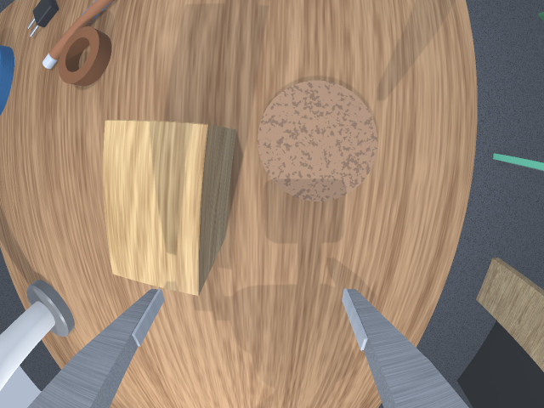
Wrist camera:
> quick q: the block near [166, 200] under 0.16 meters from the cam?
Yes
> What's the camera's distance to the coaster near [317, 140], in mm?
Roughly 165 millimeters
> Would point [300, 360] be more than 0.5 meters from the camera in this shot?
No
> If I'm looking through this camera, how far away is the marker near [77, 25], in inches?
Roughly 4.9 inches
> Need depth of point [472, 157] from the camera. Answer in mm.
Roughly 168 millimeters
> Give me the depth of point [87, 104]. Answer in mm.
Roughly 159 millimeters
